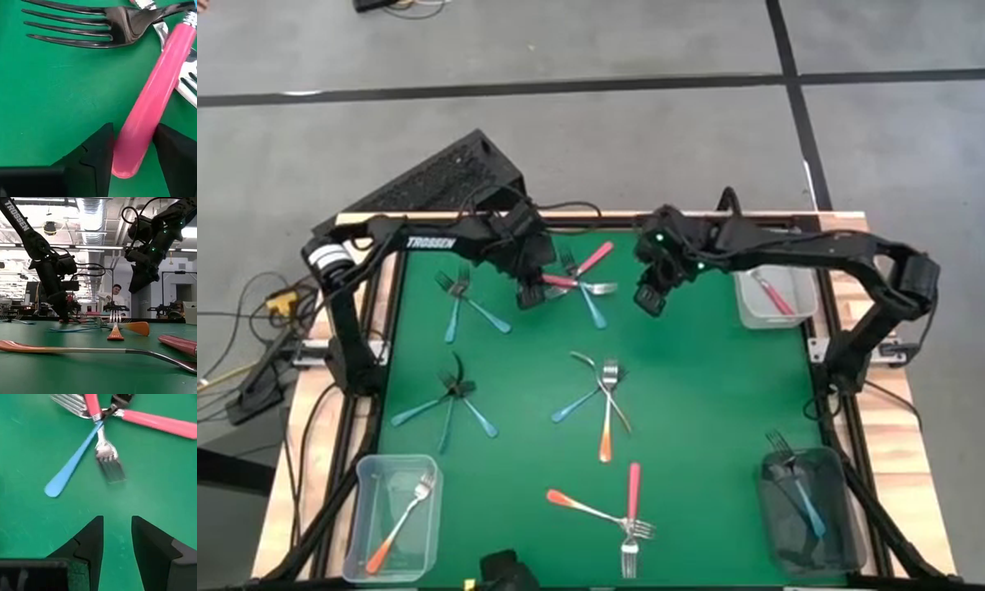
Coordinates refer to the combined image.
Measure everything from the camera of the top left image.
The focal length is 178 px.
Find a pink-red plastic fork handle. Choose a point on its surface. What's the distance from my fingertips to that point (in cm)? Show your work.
Where the fingertips would meet: at (135, 131), depth ≈ 11.0 cm
Pink-red plastic fork handle: at (147, 110), depth ≈ 8.9 cm
Forward = object depth - fingertip depth = 8.9 - 11.0 = -2.1 cm
Right of the fingertips ≈ 0.4 cm
Down from the fingertips ≈ -1.4 cm
Straight-line distance = √(forward² + right² + down²) = √((-2.1)² + 0.4² + (-1.4)²) = 2.6 cm
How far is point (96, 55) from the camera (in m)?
0.105
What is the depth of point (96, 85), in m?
0.104
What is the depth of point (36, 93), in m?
0.105
